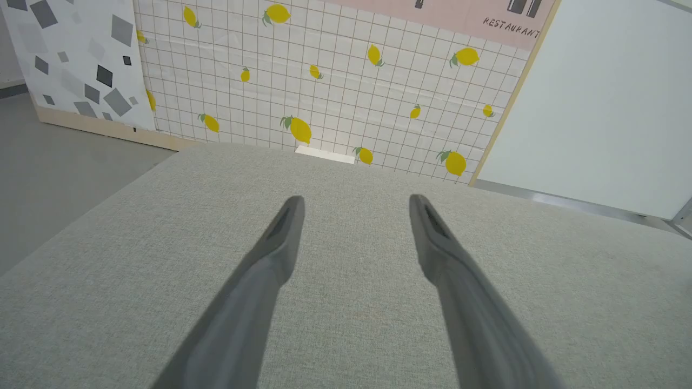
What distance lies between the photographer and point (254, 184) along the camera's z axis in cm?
37.3

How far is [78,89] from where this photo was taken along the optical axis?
98.7cm

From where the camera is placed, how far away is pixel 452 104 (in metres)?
0.886

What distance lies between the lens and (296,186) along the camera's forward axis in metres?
0.382

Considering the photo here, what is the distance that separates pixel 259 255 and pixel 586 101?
1.395 meters

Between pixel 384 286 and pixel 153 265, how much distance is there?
22.1 centimetres

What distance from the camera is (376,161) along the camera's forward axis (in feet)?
3.320

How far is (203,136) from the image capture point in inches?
41.23

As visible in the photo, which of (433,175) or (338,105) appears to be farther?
(433,175)

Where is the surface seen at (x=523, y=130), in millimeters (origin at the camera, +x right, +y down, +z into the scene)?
(744, -226, 1082)

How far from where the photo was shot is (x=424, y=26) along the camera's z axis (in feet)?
2.550

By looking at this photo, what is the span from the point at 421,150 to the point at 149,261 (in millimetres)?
896

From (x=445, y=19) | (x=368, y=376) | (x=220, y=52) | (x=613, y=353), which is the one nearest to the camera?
(x=368, y=376)

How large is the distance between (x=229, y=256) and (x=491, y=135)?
0.952 meters

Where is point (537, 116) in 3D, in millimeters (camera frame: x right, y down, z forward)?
(783, -276, 1051)

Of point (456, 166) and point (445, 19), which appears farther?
point (456, 166)

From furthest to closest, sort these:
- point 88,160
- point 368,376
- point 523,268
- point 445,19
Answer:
1. point 88,160
2. point 445,19
3. point 523,268
4. point 368,376

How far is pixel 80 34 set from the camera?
0.873 m

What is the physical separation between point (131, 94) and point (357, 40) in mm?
880

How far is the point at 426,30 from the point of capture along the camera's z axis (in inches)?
30.81

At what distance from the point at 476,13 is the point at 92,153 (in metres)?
1.459

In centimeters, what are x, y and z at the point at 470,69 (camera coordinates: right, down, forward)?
(39.8, -36.5, 82.6)

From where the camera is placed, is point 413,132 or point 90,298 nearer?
point 90,298
